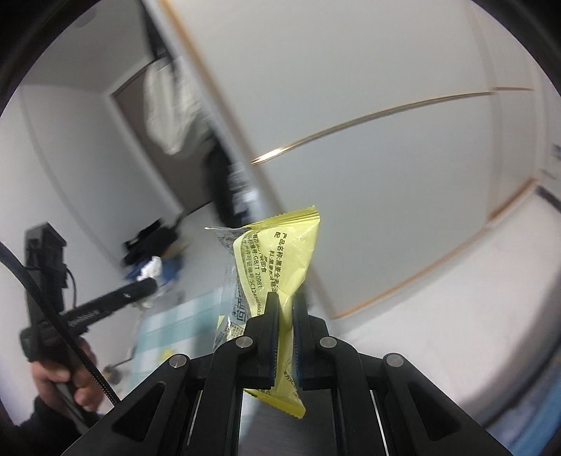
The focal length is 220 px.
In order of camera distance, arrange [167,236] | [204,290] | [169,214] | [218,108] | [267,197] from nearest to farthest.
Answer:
1. [218,108]
2. [267,197]
3. [204,290]
4. [167,236]
5. [169,214]

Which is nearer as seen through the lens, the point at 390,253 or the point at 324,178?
the point at 324,178

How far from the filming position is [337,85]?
29.3 cm

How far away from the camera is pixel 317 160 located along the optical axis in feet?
1.22

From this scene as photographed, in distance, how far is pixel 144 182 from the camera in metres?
2.04

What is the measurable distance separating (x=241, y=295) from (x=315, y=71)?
0.35 meters

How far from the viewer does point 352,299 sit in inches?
25.35

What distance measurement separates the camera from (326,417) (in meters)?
0.24

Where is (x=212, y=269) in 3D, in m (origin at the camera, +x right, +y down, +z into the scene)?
(-0.527, 0.188, 1.453)

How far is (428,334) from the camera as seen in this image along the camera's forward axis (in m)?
0.61

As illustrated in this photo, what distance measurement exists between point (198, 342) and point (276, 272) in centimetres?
44.3

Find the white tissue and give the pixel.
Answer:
[152,268]

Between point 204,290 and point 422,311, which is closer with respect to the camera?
point 422,311

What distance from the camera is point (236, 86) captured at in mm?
269

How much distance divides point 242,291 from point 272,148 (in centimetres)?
27.9

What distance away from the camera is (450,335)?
0.56 metres

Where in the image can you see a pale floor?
[420, 315]

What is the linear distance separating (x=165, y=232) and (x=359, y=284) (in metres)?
1.52

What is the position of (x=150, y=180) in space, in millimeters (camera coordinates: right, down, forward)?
(-1675, -772, 2182)
